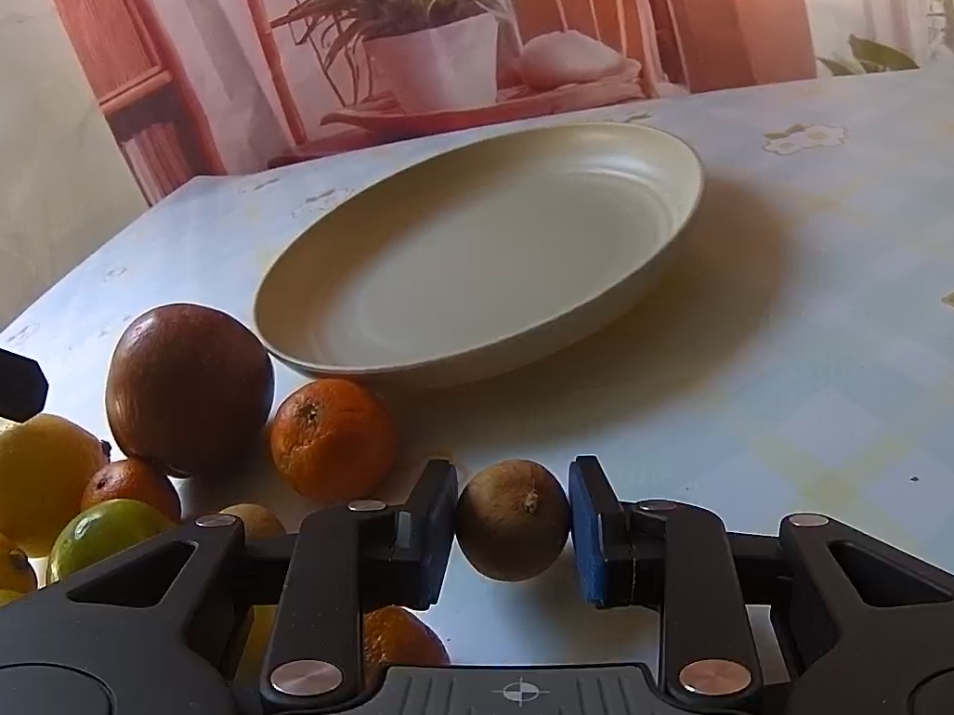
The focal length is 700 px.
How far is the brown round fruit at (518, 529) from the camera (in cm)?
13.8
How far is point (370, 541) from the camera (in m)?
0.095
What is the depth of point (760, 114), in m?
0.364
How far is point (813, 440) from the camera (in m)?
0.168
